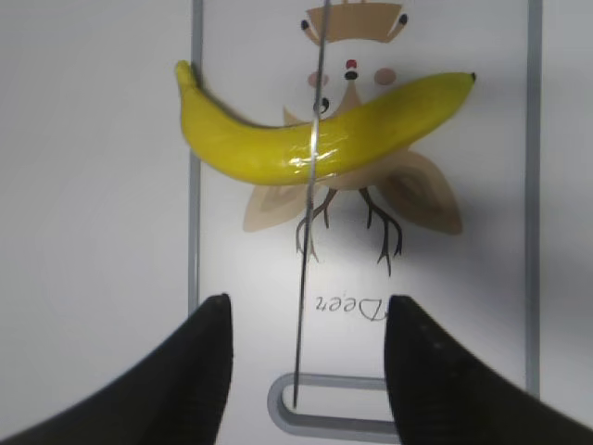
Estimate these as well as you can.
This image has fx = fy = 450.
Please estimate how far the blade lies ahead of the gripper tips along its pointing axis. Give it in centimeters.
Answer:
About 17.8 centimeters along the axis.
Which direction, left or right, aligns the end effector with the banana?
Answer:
Pretty sure it's left.
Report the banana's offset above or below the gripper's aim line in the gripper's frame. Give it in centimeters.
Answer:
I'd say 0.9 centimeters up.
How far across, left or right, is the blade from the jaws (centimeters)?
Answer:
That's 0.4 centimeters to the right.
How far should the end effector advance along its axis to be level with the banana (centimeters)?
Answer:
Close to 16.1 centimeters.
